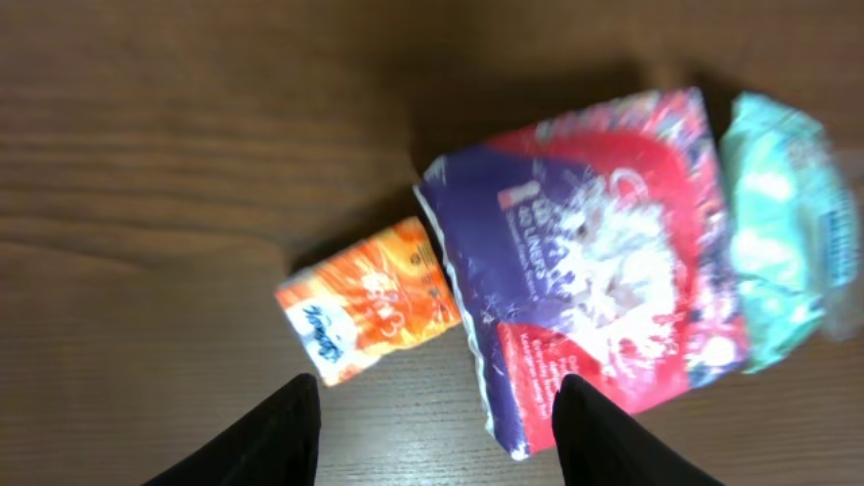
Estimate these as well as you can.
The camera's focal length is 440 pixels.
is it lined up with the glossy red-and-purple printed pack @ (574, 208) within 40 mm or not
no
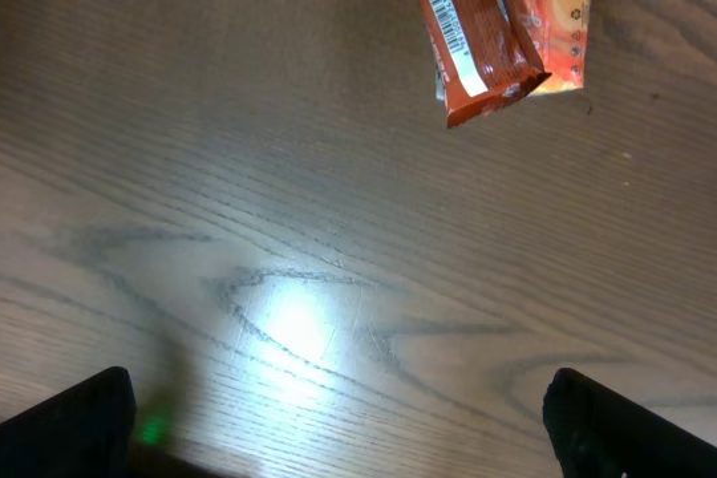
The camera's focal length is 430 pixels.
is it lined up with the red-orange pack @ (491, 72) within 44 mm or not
no
